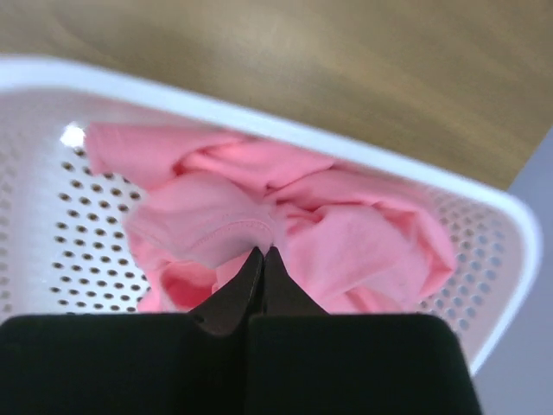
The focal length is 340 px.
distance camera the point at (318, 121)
9.5 inches
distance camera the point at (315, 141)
6.2 inches
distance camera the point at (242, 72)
8.5 inches
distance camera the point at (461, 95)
10.2 inches
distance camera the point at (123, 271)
9.9 inches
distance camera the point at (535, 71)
10.4 inches
